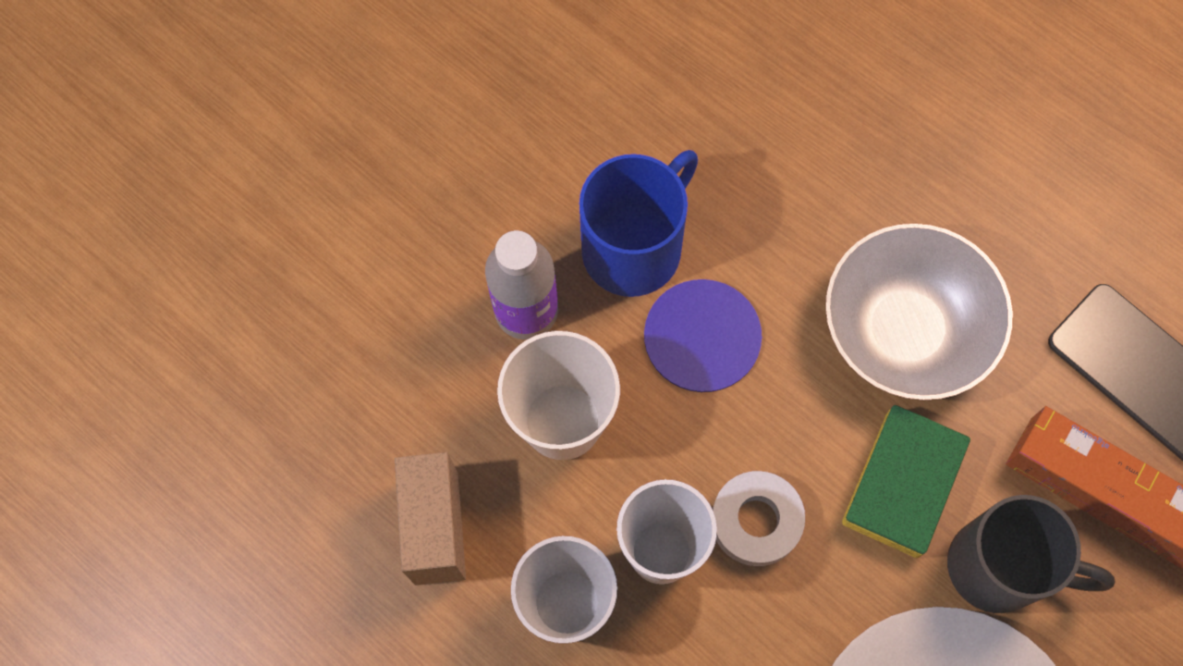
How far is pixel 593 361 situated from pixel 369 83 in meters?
0.34

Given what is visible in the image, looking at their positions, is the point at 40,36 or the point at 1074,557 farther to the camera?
the point at 40,36

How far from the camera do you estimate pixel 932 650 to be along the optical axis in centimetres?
103.0

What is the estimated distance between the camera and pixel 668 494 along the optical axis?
997 mm

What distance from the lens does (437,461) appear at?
1.01 m

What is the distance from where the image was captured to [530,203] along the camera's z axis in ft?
3.79

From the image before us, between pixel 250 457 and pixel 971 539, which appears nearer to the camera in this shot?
pixel 971 539

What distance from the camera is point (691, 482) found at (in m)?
1.08

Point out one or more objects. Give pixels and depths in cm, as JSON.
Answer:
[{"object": "cup", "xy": [564, 589], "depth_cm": 105.2}, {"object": "box", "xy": [430, 519], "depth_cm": 99.9}]

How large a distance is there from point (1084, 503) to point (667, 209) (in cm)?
39.5

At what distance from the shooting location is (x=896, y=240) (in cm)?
110.7

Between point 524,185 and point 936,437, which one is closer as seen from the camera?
point 936,437

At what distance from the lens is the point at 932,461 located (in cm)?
105.8

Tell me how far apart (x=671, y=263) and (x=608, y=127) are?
0.502 feet

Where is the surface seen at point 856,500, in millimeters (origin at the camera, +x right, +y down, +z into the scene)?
(201, 127, 1049)

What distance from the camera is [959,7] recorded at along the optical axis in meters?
1.21

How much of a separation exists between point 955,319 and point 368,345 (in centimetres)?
47.4

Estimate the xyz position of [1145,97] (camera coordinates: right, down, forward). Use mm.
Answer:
(472, -200, 1179)
